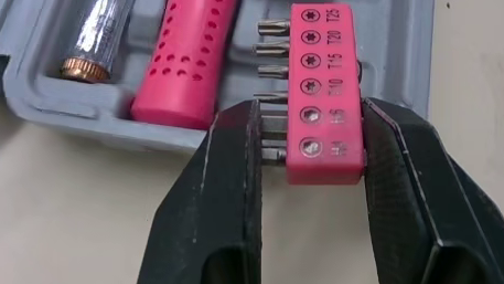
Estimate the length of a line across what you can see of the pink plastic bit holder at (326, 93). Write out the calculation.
Real size: about 1.7 cm
Endpoints: (288, 93), (360, 93)
Size in the image = 360 - 288 = 72 px
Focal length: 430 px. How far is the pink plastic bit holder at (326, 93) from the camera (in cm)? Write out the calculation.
Distance from the camera = focal length * real size / size in the image = 430 * 1.7 / 72 = 10.2 cm
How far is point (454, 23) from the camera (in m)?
0.149
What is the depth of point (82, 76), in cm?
12.4
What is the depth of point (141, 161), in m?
0.131
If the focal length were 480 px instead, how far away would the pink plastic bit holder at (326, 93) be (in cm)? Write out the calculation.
Distance from the camera = focal length * real size / size in the image = 480 * 1.7 / 72 = 11.3 cm
